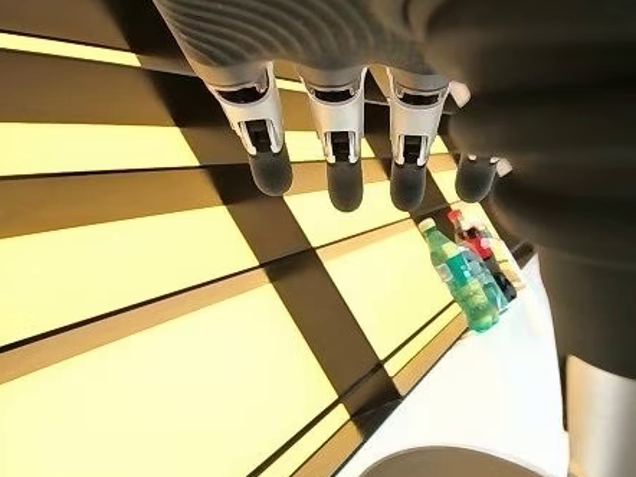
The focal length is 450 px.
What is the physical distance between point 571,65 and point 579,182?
0.01 m

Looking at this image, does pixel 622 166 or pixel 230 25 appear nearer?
pixel 622 166

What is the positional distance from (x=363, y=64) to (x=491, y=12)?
0.149 feet

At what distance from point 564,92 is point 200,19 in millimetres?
69

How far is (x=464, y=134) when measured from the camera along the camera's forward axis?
0.07m

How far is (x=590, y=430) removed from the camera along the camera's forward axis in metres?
0.07

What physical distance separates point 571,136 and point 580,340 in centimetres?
3.2

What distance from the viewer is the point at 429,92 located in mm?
152

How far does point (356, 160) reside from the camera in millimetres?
181

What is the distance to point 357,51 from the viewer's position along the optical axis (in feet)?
0.30

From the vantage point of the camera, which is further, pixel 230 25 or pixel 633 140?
pixel 230 25

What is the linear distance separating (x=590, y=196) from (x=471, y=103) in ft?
0.07

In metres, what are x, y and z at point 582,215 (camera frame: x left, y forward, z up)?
(-0.036, 0.058, 0.003)

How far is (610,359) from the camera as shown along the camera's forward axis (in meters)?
0.06

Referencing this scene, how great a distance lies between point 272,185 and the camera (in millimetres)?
175

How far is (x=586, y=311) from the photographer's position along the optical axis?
64mm

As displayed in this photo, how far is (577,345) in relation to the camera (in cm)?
6.7

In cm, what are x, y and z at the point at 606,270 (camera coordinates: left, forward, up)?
(-4.0, 5.9, -0.4)

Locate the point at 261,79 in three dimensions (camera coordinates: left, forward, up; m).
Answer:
(0.014, 0.127, 0.041)
